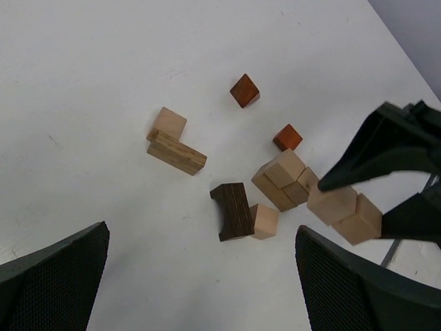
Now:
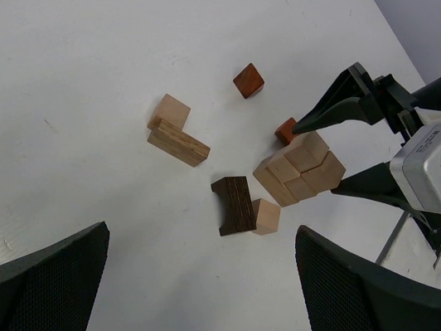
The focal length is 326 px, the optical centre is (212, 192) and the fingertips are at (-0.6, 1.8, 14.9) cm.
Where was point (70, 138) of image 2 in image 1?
[72, 152]
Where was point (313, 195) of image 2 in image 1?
[309, 198]
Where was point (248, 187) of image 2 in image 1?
[245, 193]
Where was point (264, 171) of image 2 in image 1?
[262, 177]
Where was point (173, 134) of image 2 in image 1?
[170, 145]
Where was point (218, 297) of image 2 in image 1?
[219, 301]
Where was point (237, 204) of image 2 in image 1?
[235, 210]
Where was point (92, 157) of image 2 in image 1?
[94, 169]
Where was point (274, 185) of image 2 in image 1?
[272, 190]
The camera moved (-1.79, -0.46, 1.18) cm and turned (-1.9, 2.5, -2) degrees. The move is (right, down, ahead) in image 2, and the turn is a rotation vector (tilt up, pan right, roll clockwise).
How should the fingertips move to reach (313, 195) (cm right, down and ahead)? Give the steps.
Match in image 1: (309, 198)
Lens distortion: small
Without the rotation = (309, 198) rotated by (1.9, -2.5, 2) degrees = (294, 190)
Shift in x = 294 - 313 = -19 px
Pixels from centre = 294 - 212 = 82 px
Depth = (focal length * move right - pixels from centre * move ahead) / shift = (326 * (-1.79) - 82 * 1.18) / (-19) = (-583.54 - 96.76) / (-19) = -680.3 / (-19) = 35.8 cm
Right of the camera = (x - centre x) * depth / focal length = (313 - 212) * 35.8 / 326 = 11.1 cm
Down from the camera = (y - centre y) * depth / focal length = (195 - 192) * 35.8 / 326 = 0.3 cm
From the fingertips = (right, down, depth) - fingertips = (11.1, 0.3, 35.8) - (-0.6, 1.8, 14.9) = (11.7, -1.5, 20.9) cm
Between the fingers? no
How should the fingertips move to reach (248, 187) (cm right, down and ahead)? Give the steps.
Match in image 1: (245, 193)
Lens distortion: small
Without the rotation = (245, 193) rotated by (1.9, -2.5, 2) degrees = (231, 183)
Shift in x = 231 - 248 = -17 px
Pixels from centre = 231 - 212 = 19 px
Depth = (focal length * move right - pixels from centre * move ahead) / shift = (326 * (-1.79) - 19 * 1.18) / (-17) = (-583.54 - 22.42) / (-17) = -605.96 / (-17) = 35.6 cm
Right of the camera = (x - centre x) * depth / focal length = (248 - 212) * 35.6 / 326 = 3.9 cm
Down from the camera = (y - centre y) * depth / focal length = (187 - 192) * 35.6 / 326 = -0.5 cm
From the fingertips = (right, down, depth) - fingertips = (3.9, -0.5, 35.6) - (-0.6, 1.8, 14.9) = (4.5, -2.3, 20.7) cm
Between the fingers? no
